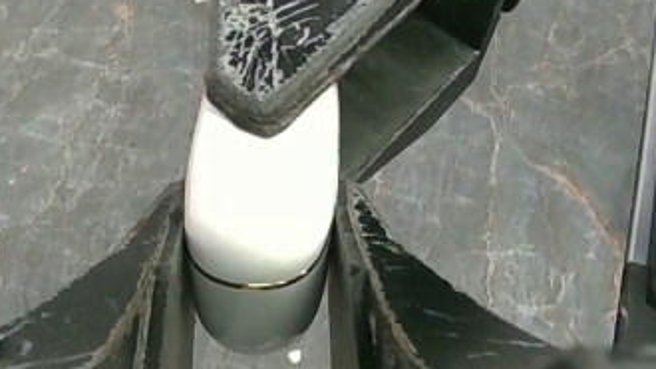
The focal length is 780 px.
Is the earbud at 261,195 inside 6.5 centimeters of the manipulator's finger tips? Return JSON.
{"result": true}
